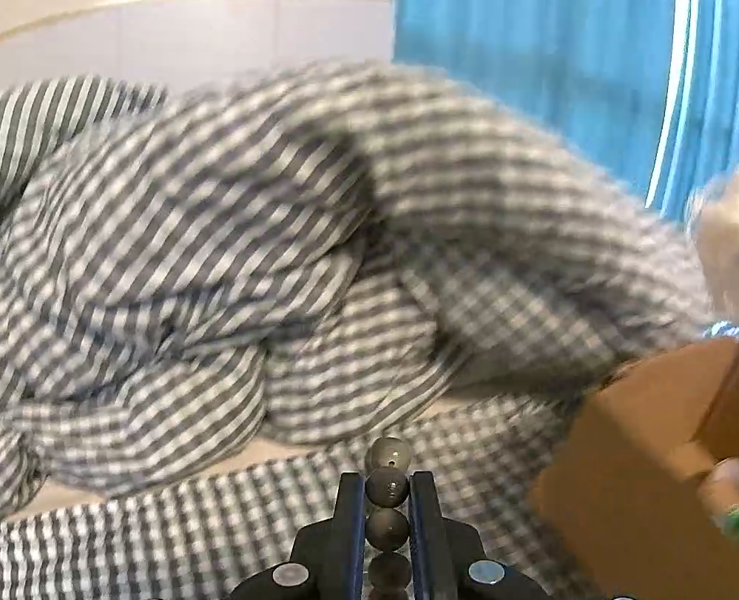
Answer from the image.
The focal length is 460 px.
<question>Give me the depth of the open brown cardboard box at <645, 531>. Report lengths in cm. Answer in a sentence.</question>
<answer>The distance between the lens and the open brown cardboard box at <645, 531> is 22.0 cm.</answer>
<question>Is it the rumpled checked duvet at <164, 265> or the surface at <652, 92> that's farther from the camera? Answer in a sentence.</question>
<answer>Checking the rumpled checked duvet at <164, 265> against the surface at <652, 92>, the farther from the camera turns out to be the surface at <652, 92>.</answer>
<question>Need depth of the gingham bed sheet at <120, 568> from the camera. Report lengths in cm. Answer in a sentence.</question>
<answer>The distance between the lens and the gingham bed sheet at <120, 568> is 29.1 cm.</answer>
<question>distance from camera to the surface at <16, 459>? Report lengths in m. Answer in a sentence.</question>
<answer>The estimated depth of the surface at <16, 459> from the camera is 0.309 m.</answer>
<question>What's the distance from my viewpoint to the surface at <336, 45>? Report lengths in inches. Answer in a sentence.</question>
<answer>The surface at <336, 45> has a depth from the camera of 43.9 in.</answer>
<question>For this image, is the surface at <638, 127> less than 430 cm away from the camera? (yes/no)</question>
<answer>yes</answer>
